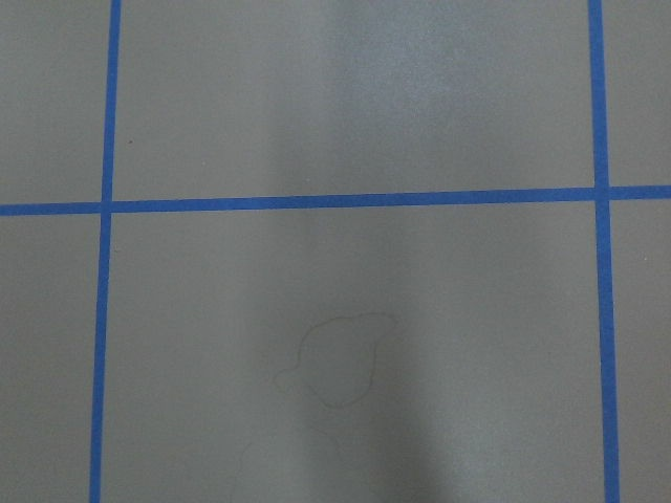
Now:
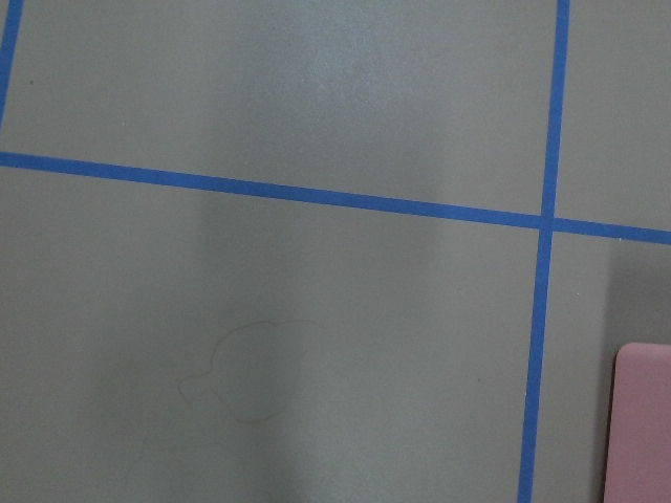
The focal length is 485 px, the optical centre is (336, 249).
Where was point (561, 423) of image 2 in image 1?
[642, 390]
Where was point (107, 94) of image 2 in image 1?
[189, 141]
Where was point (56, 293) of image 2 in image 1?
[169, 311]
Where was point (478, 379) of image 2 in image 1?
[549, 353]
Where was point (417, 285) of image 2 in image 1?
[477, 269]
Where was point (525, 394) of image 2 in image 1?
[600, 363]
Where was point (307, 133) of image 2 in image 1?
[358, 145]
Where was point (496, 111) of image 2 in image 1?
[535, 93]
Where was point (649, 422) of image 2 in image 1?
out of view
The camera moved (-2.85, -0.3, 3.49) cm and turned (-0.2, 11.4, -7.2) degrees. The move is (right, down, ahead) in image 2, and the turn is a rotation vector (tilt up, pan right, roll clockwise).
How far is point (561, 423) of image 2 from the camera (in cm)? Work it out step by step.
In image 1: (642, 390)
Lens distortion: small
With the camera's turn undone = (642, 390) rotated by (0.2, -11.4, 7.2) degrees = (503, 403)
Parallax in x = 503 - 561 = -58 px
Pixels from centre = 503 - 336 = 167 px
Depth = (focal length × move right - pixels from centre × move ahead) / parallax = (485 × (-2.85) - 167 × 3.49) / (-58) = (-1382.25 - 582.83) / (-58) = -1965.08 / (-58) = 33.9 cm
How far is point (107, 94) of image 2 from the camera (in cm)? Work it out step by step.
In image 1: (189, 141)
Lens distortion: small
With the camera's turn undone = (189, 141) rotated by (0.2, -11.4, 7.2) degrees = (92, 105)
Parallax in x = 92 - 107 = -15 px
Pixels from centre = 92 - 336 = -244 px
Depth = (focal length × move right - pixels from centre × move ahead) / parallax = (485 × (-2.85) - (-244) × 3.49) / (-15) = (-1382.25 - (-851.56)) / (-15) = -530.69 / (-15) = 35.4 cm
